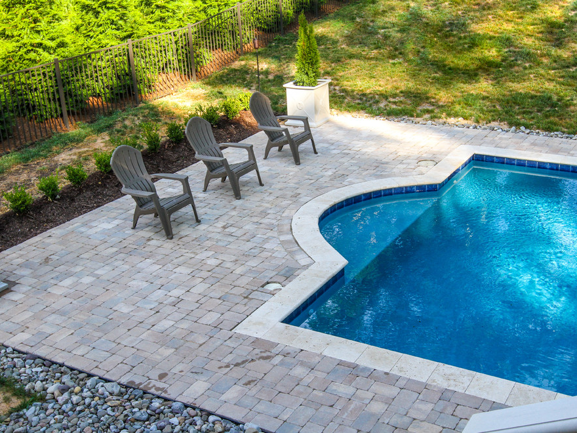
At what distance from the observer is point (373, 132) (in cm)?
1233

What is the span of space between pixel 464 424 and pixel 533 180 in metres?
6.61

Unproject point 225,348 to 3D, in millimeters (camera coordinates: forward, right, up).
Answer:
(5698, -588, -1235)

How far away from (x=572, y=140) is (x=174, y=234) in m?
7.73

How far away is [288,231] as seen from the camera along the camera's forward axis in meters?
8.11

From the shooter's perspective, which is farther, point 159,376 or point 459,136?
point 459,136

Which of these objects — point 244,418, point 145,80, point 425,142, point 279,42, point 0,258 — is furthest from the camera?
point 279,42

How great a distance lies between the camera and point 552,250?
7.81 metres

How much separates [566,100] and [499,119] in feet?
5.44

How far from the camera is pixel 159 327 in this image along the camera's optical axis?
240 inches

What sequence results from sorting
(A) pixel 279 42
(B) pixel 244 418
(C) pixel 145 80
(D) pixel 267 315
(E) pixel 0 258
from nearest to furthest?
(B) pixel 244 418
(D) pixel 267 315
(E) pixel 0 258
(C) pixel 145 80
(A) pixel 279 42

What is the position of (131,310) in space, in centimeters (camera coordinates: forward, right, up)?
(642, -166, -99)

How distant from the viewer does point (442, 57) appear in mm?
15740

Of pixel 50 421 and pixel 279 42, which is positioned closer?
pixel 50 421

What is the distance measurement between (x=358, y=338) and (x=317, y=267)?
1201mm

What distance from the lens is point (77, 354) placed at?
5.74 m

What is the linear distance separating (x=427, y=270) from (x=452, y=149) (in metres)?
4.27

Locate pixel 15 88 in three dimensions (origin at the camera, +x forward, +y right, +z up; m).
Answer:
(11.06, -4.94, 2.32)

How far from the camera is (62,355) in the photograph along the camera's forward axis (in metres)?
5.73

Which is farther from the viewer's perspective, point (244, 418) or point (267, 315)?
point (267, 315)

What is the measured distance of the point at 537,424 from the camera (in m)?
1.78

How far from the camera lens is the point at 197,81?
611 inches

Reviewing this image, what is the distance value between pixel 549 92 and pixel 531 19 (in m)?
4.53
